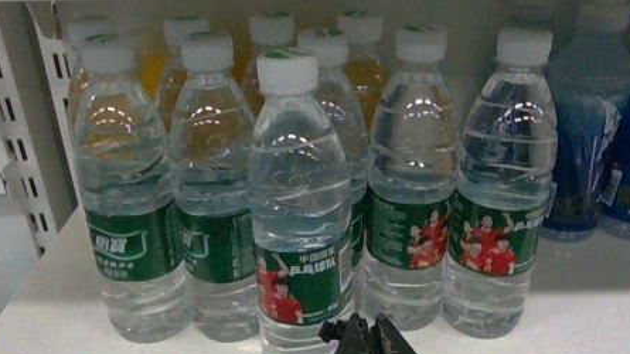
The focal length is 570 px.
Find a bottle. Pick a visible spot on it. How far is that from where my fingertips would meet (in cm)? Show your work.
Where the fingertips would meet: pixel (360, 333), depth ≈ 10.1 cm
Bottle: pixel (500, 200), depth ≈ 37.1 cm
Forward = object depth - fingertip depth = 37.1 - 10.1 = 27.0 cm
Right of the fingertips ≈ 11.6 cm
Down from the fingertips ≈ -2.6 cm
Total distance = √(forward² + right² + down²) = √(27.0² + 11.6² + (-2.6)²) = 29.5 cm
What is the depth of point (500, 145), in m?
0.36
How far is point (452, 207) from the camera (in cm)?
40.2
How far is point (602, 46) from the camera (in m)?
0.47
